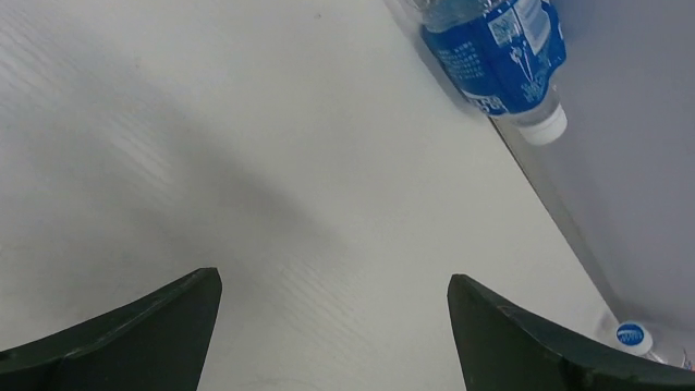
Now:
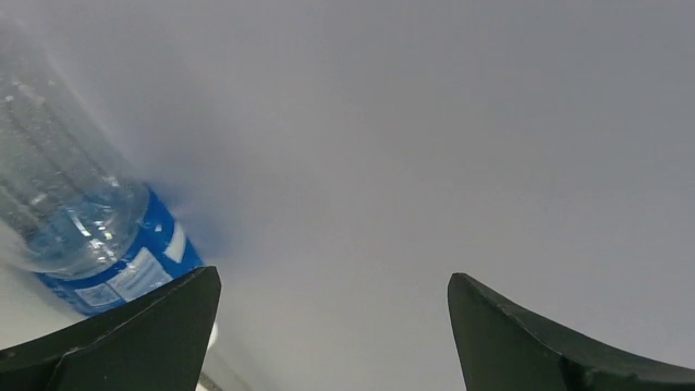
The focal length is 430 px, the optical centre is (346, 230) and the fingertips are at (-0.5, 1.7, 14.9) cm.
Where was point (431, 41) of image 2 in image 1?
out of view
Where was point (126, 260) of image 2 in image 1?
[510, 2]
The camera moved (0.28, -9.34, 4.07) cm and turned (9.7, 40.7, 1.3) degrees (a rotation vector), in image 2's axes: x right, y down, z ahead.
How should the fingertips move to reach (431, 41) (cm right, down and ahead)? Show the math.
In image 1: out of view, so can't triangulate
Depth ≈ 13.2 cm
Right of the camera = (x − centre x) × depth / focal length = (431 − 346) × 13.2 / 430 = 2.6 cm
Down from the camera = (y − centre y) × depth / focal length = (41 − 230) × 13.2 / 430 = -5.8 cm
From the fingertips = (right, down, depth) − fingertips = (2.6, -5.8, 13.2) − (-0.5, 1.7, 14.9) = (3.1, -7.5, -1.7) cm
Between the fingers? no
